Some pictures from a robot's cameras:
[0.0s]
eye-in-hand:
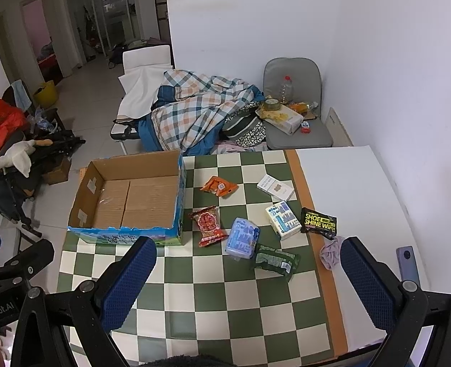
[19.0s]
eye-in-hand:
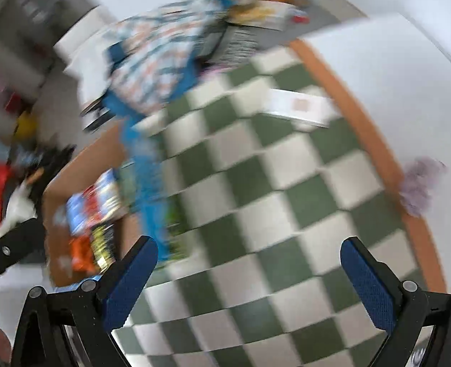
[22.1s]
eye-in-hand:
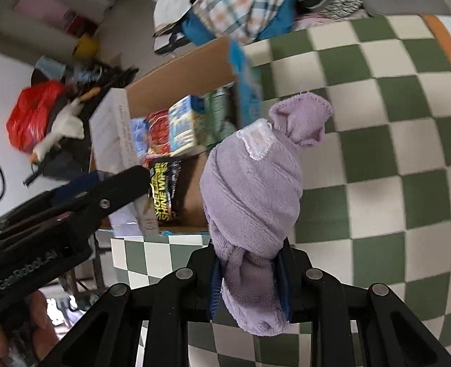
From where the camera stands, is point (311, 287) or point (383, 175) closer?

Point (311, 287)

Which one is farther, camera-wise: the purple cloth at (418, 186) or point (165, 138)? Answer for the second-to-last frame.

Point (165, 138)

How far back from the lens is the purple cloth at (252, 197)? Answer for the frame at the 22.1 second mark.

Around 85 millimeters

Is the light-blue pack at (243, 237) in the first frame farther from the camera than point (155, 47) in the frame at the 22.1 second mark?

No

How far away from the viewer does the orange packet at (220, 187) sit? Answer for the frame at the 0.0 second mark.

Around 686 millimeters

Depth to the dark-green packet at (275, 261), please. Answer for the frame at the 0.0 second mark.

Around 514 millimeters

